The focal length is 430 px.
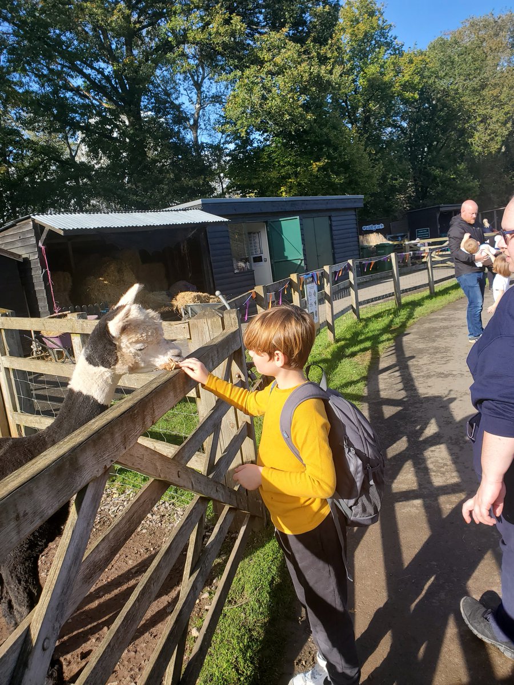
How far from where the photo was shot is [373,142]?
3297 centimetres

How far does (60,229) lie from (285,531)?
32.2ft

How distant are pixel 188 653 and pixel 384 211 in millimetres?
34589

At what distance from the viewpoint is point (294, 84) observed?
24188 mm

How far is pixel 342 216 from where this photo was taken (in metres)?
20.0

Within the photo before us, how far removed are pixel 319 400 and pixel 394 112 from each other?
4282cm

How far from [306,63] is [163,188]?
426 inches

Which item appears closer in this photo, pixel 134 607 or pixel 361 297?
pixel 134 607

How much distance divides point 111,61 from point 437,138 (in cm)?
2737

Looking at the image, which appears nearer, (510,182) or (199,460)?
(199,460)

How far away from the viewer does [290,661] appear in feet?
7.27

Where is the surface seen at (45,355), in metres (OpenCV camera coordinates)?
(-4.89, 0.30, 10.01)

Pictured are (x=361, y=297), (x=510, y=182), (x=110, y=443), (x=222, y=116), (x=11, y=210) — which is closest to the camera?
(x=110, y=443)

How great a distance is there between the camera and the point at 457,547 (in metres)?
2.86

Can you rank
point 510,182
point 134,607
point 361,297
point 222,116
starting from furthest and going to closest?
point 510,182
point 222,116
point 361,297
point 134,607

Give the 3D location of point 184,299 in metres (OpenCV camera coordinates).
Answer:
(-2.21, -1.31, 13.12)

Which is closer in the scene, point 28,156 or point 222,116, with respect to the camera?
point 28,156

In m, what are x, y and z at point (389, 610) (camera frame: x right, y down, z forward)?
(0.74, 1.51, 2.44)

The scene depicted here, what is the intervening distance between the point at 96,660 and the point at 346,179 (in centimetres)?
2913

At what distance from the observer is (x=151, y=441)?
3631mm

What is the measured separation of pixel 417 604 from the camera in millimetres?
2451

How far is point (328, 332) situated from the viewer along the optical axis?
8812 millimetres

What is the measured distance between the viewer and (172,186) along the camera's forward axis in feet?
88.9
